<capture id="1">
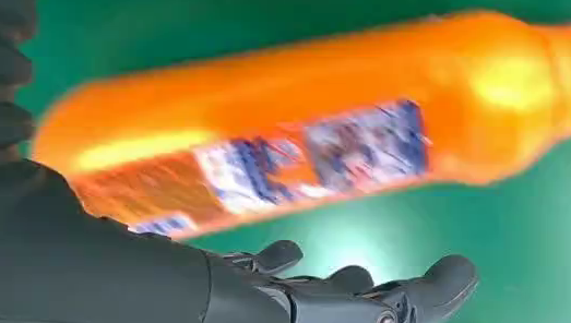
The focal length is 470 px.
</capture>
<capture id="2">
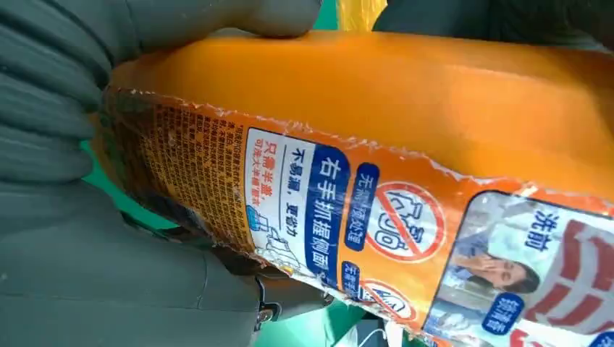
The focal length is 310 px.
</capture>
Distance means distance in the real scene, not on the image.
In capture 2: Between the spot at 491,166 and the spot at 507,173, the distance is 0.3 cm.
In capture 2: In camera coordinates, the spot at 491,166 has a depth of 6.1 cm.
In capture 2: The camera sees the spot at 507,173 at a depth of 6.1 cm.
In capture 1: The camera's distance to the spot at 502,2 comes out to 18.2 cm.
